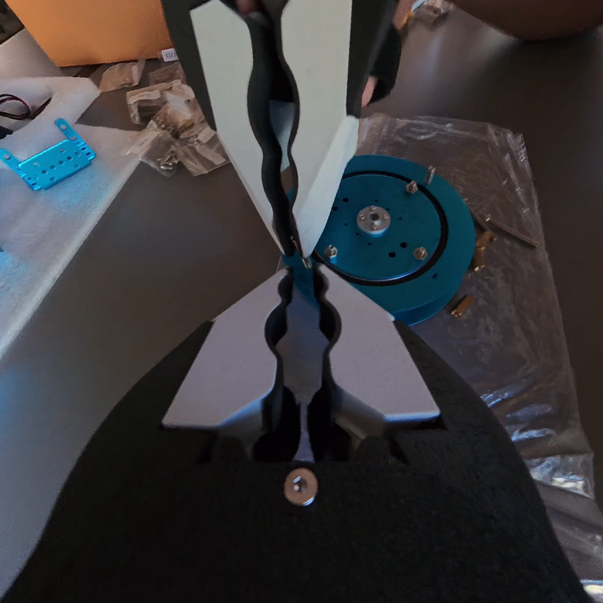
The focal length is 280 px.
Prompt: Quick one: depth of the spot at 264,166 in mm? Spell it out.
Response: one hundred twenty-two millimetres

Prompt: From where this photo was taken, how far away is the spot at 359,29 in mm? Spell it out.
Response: eighty-seven millimetres

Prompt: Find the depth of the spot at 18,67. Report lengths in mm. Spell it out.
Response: three hundred thirty-two millimetres

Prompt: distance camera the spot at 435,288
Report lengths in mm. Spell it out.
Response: one hundred forty-nine millimetres

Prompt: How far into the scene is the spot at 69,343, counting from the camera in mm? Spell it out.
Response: one hundred seventy-nine millimetres

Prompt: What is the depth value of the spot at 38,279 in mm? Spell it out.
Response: one hundred ninety-seven millimetres

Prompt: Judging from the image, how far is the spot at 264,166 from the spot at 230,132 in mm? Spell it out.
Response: twenty millimetres

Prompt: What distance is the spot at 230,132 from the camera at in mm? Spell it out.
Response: one hundred twenty millimetres

